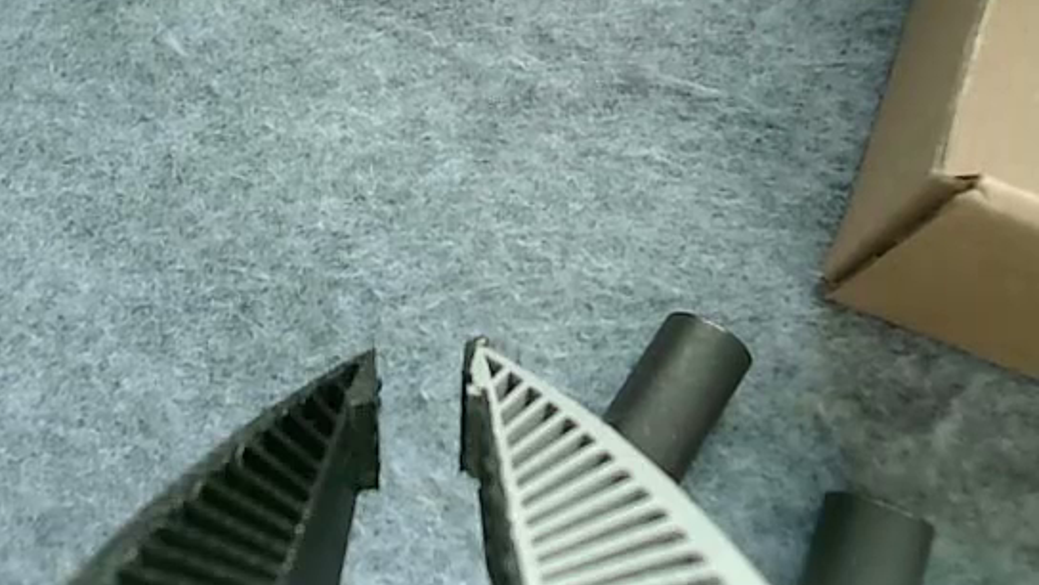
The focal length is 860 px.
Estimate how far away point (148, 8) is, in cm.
21.4
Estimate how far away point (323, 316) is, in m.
0.18
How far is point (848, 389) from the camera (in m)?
0.17
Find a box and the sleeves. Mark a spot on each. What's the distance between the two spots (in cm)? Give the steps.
Box: at (963, 173), depth ≈ 12.6 cm
Sleeves: at (680, 389), depth ≈ 15.5 cm
Gap in the image plane ≈ 4.9 cm
Depth gap = 15.5 - 12.6 = 2.9 cm
Total distance = √(gap in the image plane² + depth gap²) = √(4.9² + 2.9²) = 5.7 cm
